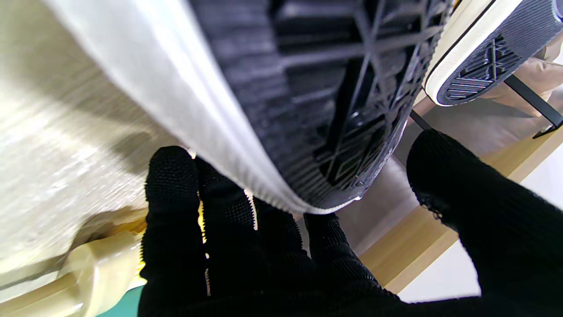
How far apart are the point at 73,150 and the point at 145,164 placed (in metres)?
0.032

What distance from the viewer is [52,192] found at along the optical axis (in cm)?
8.8

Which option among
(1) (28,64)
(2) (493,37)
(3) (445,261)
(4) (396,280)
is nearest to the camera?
(1) (28,64)

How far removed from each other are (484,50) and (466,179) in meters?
0.157

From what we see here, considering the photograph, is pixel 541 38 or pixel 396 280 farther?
pixel 396 280

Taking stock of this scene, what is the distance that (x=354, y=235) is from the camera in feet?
1.529

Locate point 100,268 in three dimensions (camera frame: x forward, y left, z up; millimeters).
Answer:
(112, 88, -53)

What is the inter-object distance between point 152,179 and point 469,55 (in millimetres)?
208

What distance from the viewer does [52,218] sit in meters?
0.098

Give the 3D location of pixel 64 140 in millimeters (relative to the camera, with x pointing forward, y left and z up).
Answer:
(75, 71, 5)

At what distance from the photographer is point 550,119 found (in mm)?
251

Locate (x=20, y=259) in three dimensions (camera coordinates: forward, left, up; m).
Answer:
(0.104, 0.118, -0.045)

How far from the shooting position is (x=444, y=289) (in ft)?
1.337

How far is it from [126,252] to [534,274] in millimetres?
152

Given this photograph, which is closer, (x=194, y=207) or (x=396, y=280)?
(x=194, y=207)

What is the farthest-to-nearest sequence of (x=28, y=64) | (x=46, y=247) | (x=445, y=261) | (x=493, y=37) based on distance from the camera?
1. (x=445, y=261)
2. (x=493, y=37)
3. (x=46, y=247)
4. (x=28, y=64)

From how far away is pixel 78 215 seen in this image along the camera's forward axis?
107mm

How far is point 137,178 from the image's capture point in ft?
0.374

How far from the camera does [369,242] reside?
45.3 cm

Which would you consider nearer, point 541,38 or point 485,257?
point 485,257

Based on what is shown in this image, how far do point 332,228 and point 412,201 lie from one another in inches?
16.36

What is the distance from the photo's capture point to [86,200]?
0.339ft

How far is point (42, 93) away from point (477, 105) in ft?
2.049
